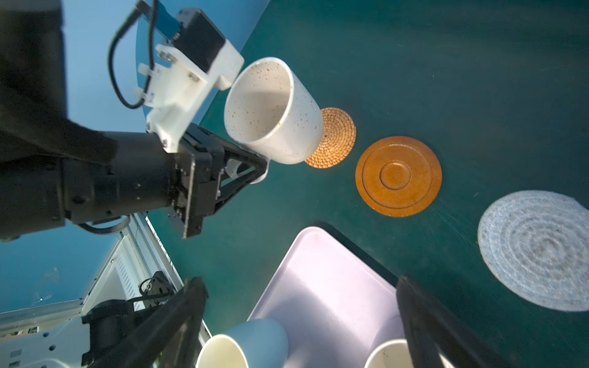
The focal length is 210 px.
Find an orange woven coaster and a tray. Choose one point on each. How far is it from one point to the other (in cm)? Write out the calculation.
Orange woven coaster: at (338, 139), depth ~ 35.2 cm
Tray: at (332, 302), depth ~ 29.3 cm
Difference across the image ~ 22.5 cm
Depth difference = 35.2 - 29.3 = 5.9 cm
Total distance = sqrt(difference across the image**2 + depth difference**2) = sqrt(22.5**2 + 5.9**2) = 23.3 cm
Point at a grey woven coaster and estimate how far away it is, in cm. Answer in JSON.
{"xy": [534, 224], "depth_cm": 22.3}
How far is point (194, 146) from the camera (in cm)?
14.8
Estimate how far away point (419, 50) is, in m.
0.332
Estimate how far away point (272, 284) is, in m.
0.335
